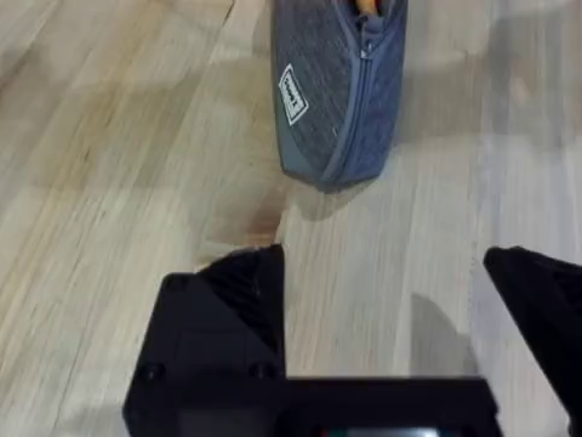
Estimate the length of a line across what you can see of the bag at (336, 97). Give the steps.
Real span ~ 8.9 cm
Edge pixels: (273, 97), (400, 97)
Apparent span = 400 - 273 = 127 px
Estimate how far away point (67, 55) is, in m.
0.350
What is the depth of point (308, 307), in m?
0.286
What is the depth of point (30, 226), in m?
0.291
